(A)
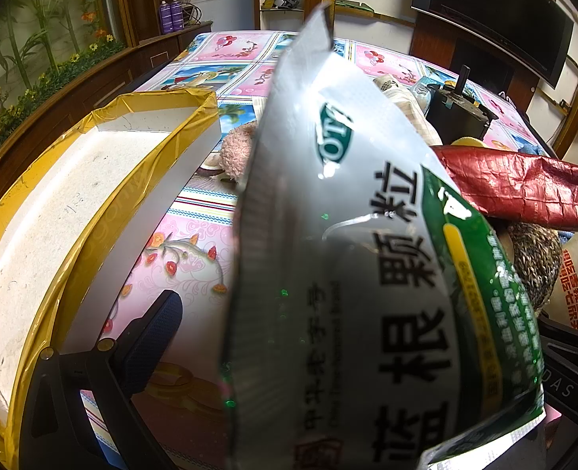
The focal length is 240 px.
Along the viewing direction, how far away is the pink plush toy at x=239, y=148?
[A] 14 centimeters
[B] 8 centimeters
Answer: A
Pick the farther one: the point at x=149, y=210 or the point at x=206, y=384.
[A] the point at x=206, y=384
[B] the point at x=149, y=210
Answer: B
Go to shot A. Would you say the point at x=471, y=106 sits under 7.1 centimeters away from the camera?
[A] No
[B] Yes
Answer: A
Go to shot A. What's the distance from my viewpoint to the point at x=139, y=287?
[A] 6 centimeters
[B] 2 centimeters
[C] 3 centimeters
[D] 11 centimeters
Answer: D
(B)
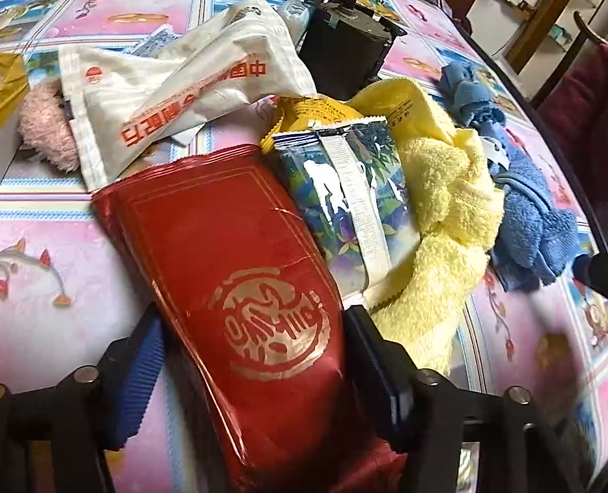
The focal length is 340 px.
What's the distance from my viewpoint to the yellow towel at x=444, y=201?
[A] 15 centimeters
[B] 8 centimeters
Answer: A
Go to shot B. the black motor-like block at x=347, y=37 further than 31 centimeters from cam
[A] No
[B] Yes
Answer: A
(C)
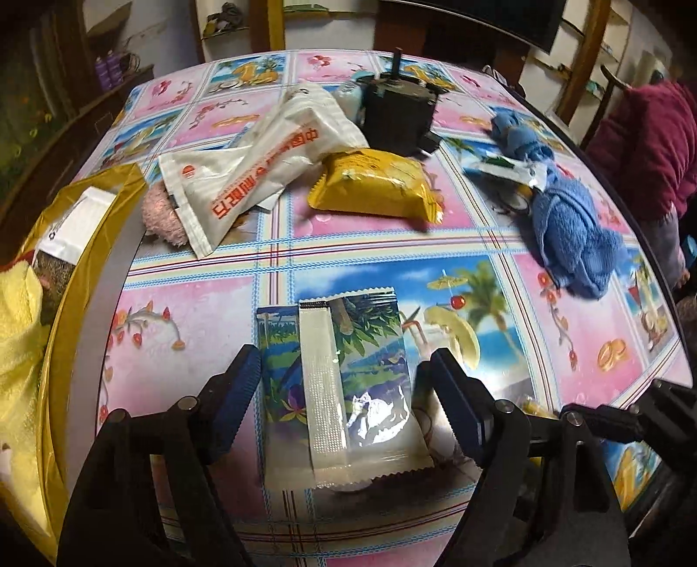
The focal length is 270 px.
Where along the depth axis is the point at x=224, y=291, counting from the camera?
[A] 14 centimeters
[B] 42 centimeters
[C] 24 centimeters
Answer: A
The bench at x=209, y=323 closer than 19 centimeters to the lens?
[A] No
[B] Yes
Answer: B
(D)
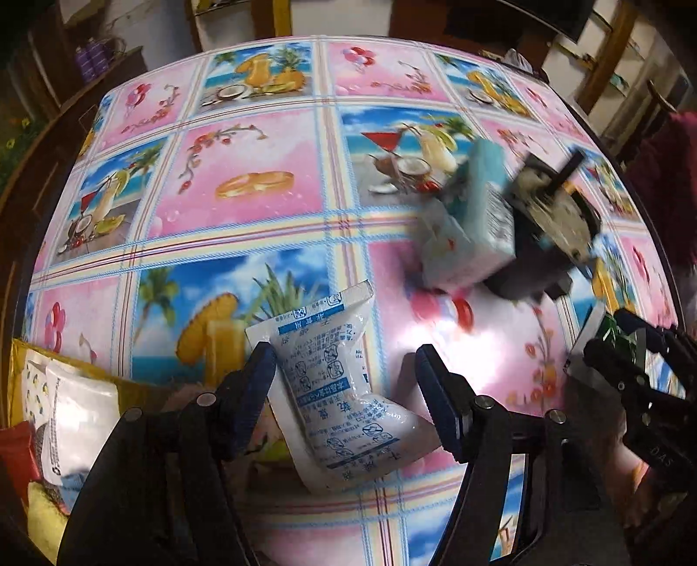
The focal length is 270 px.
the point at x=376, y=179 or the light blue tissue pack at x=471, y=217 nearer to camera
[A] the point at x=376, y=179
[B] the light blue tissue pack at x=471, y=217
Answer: B
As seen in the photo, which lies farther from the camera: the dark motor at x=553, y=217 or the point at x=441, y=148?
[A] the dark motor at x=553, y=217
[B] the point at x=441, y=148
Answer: B
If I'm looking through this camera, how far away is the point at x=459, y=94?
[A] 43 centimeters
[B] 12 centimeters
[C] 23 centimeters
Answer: C
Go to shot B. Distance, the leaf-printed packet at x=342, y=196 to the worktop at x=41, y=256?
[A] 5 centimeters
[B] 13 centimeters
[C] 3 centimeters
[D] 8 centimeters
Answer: B
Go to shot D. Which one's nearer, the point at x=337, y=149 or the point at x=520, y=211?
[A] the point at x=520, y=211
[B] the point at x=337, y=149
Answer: A
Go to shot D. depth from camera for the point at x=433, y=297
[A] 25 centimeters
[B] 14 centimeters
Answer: B
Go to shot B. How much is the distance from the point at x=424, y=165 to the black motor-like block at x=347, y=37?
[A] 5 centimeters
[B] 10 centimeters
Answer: B
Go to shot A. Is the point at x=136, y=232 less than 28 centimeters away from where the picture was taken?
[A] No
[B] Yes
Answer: B
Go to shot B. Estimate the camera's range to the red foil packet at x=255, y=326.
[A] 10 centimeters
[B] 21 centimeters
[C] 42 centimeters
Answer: A
